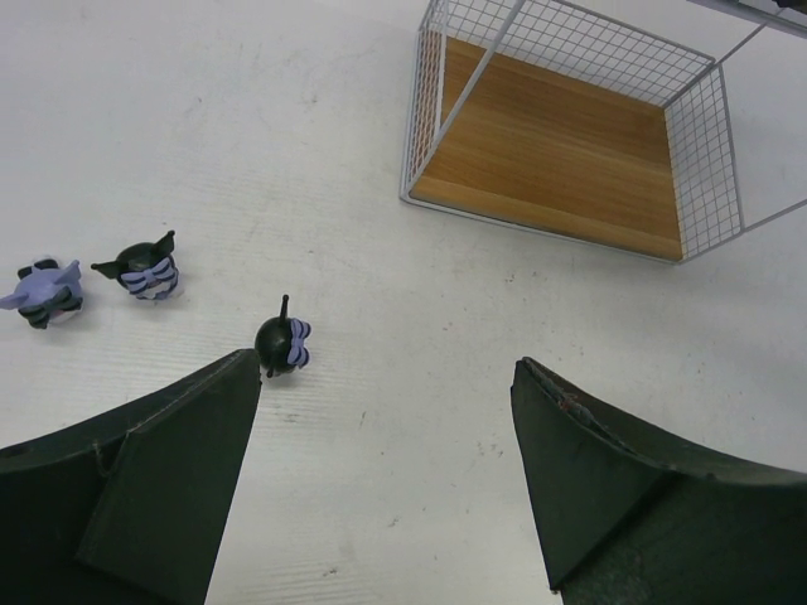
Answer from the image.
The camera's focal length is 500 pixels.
1. If this photo were cropped to just its right half, would most of the dark figurine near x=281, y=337 survive the crop?
no
2. Which side, left or right, should the arm veer to avoid clipping the dark figurine?
right
